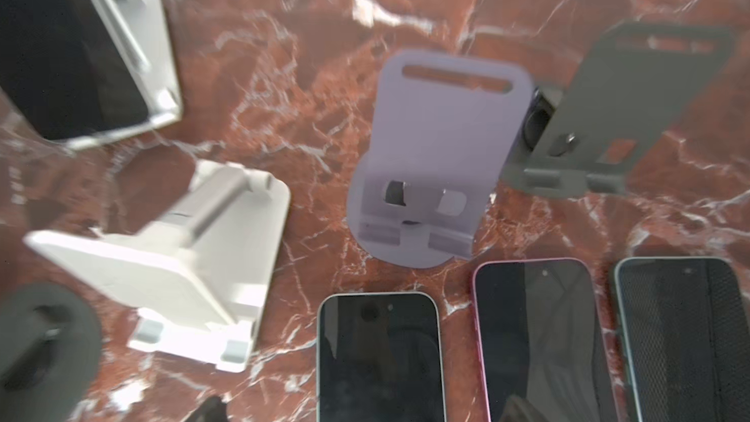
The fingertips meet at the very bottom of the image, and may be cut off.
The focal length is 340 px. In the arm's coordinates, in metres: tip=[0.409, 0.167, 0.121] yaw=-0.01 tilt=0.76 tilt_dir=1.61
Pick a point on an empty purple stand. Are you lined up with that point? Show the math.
Empty purple stand: pixel (434, 158)
Where the gripper would land if lowered vertically: (365, 368)
Error right in the picture ≈ 0.033 m
Error up in the picture ≈ 0.088 m
Picture right, in the arm's axes = (cos(yaw), sin(yaw)) = (cos(-0.01), sin(-0.01)) = (1.000, -0.010)
Picture up, in the arm's axes = (-sin(yaw), cos(yaw)) = (0.010, 1.000)
Move = error right * picture right + error up * picture up = 0.033 * (1.000, -0.010) + 0.088 * (0.010, 1.000) = (0.034, 0.088) m
Target = tip + move = (0.409, 0.167) + (0.034, 0.088) = (0.443, 0.255) m
Length of the move = sqrt(0.034^2 + 0.088^2) = 0.094 m
Lined up (within 0.02 m)? 0.094 >= 0.02, so no
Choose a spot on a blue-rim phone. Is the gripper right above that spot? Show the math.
Blue-rim phone: pixel (383, 416)
Where the gripper would land if lowered vertically: (365, 368)
Error right in the picture ≈ 0.010 m
Error up in the picture ≈ -0.023 m
Picture right, in the arm's axes = (cos(yaw), sin(yaw)) = (cos(-0.01), sin(-0.01)) = (1.000, -0.010)
Picture up, in the arm's axes = (-sin(yaw), cos(yaw)) = (0.010, 1.000)
Move = error right * picture right + error up * picture up = 0.010 * (1.000, -0.010) + (-0.023) * (0.010, 1.000) = (0.010, -0.023) m
Target = tip + move = (0.409, 0.167) + (0.010, -0.023) = (0.419, 0.144) m
Length of the move = sqrt(0.010^2 + (-0.023)^2) = 0.025 m
Lined up (within 0.02 m)? 0.025 >= 0.02, so no
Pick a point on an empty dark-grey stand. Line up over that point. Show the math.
Empty dark-grey stand: pixel (624, 105)
Where the gripper would land if lowered vertically: (365, 368)
Error right in the picture ≈ 0.127 m
Error up in the picture ≈ 0.117 m
Picture right, in the arm's axes = (cos(yaw), sin(yaw)) = (cos(-0.01), sin(-0.01)) = (1.000, -0.010)
Picture up, in the arm's axes = (-sin(yaw), cos(yaw)) = (0.010, 1.000)
Move = error right * picture right + error up * picture up = 0.127 * (1.000, -0.010) + 0.117 * (0.010, 1.000) = (0.128, 0.116) m
Target = tip + move = (0.409, 0.167) + (0.128, 0.116) = (0.537, 0.283) m
Length of the move = sqrt(0.128^2 + 0.116^2) = 0.173 m
Lined up before moving (within 0.02 m)? 0.173 >= 0.02, so no
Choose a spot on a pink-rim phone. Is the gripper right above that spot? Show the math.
Pink-rim phone: pixel (544, 358)
Where the gripper would land if lowered vertically: (365, 368)
Error right in the picture ≈ 0.103 m
Error up in the picture ≈ 0.005 m
Picture right, in the arm's axes = (cos(yaw), sin(yaw)) = (cos(-0.01), sin(-0.01)) = (1.000, -0.010)
Picture up, in the arm's axes = (-sin(yaw), cos(yaw)) = (0.010, 1.000)
Move = error right * picture right + error up * picture up = 0.103 * (1.000, -0.010) + 0.005 * (0.010, 1.000) = (0.103, 0.004) m
Target = tip + move = (0.409, 0.167) + (0.103, 0.004) = (0.512, 0.171) m
Length of the move = sqrt(0.103^2 + 0.004^2) = 0.103 m
Lined up (within 0.02 m)? 0.103 >= 0.02, so no
